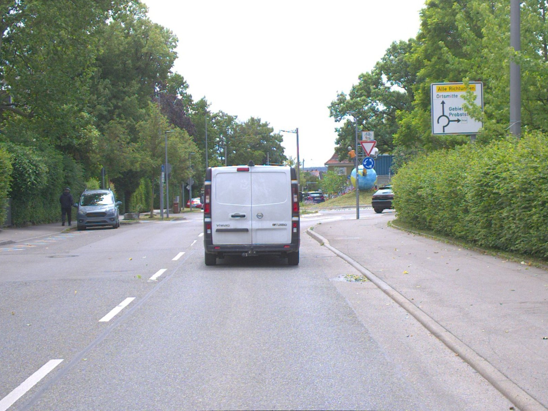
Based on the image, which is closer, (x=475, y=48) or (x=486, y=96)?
(x=486, y=96)

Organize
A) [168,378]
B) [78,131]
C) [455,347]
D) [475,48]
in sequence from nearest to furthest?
[168,378] < [455,347] < [475,48] < [78,131]

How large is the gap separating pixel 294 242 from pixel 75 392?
12940 mm

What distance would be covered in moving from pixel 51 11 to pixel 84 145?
1358 cm

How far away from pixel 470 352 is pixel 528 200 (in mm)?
11789

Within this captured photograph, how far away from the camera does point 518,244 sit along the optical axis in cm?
2344

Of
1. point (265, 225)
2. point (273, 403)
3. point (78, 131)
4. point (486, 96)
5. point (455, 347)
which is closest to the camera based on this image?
point (273, 403)

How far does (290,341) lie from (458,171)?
18453 millimetres

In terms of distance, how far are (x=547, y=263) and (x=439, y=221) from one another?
15.3 metres

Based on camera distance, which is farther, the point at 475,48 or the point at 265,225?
the point at 475,48

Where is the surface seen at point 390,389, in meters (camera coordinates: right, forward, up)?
(0.87, 8.82, -1.38)

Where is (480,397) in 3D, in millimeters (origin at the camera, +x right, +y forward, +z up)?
(1498, 8514, -1387)

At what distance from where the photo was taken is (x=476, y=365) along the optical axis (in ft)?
32.3

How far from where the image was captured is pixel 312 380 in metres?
9.23

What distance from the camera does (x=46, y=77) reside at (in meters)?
63.5

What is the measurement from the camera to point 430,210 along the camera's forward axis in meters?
35.5

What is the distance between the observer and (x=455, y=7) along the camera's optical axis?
138 ft

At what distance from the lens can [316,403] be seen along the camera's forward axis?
822cm

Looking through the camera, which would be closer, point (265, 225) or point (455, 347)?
point (455, 347)

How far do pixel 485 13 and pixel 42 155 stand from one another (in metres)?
20.6

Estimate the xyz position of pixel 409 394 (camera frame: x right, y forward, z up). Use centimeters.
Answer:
(99, 862, -138)

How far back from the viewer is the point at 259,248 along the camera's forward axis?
70.8 feet

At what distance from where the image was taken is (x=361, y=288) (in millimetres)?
17017
